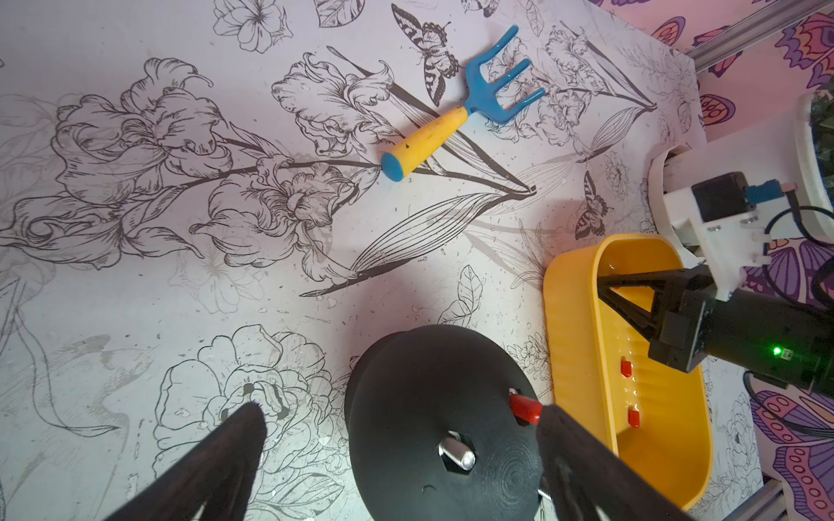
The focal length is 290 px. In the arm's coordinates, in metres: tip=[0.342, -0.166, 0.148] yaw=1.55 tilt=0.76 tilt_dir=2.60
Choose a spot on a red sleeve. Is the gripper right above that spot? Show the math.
Red sleeve: pixel (525, 408)
Where the gripper would land: (323, 359)
Error right in the image ≈ 0.073 m
Error up in the image ≈ -0.010 m
Image right, in the arm's axes = (cos(yaw), sin(yaw)) = (cos(1.55), sin(1.55)) = (0.021, 1.000)
Image up, in the arm's axes = (-sin(yaw), cos(yaw)) = (-1.000, 0.021)
Move = error right · image right + error up · image up = 0.073 · (0.021, 1.000) + (-0.010) · (-1.000, 0.021) = (0.012, 0.073) m
Target = tip + move = (0.342, -0.166) + (0.012, 0.073) = (0.354, -0.093) m
Distance to move = √(0.012² + 0.073²) = 0.074 m
Lined up (within 0.02 m)? 0.074 ≥ 0.02, so no
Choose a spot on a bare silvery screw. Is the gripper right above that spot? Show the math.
Bare silvery screw: pixel (455, 451)
Where the gripper would land: (323, 359)
Error right in the image ≈ 0.038 m
Error up in the image ≈ -0.024 m
Image right, in the arm's axes = (cos(yaw), sin(yaw)) = (cos(1.55), sin(1.55)) = (0.021, 1.000)
Image up, in the arm's axes = (-sin(yaw), cos(yaw)) = (-1.000, 0.021)
Move = error right · image right + error up · image up = 0.038 · (0.021, 1.000) + (-0.024) · (-1.000, 0.021) = (0.025, 0.037) m
Target = tip + move = (0.342, -0.166) + (0.025, 0.037) = (0.367, -0.129) m
Distance to move = √(0.025² + 0.037²) = 0.045 m
Lined up (within 0.02 m)? 0.045 ≥ 0.02, so no
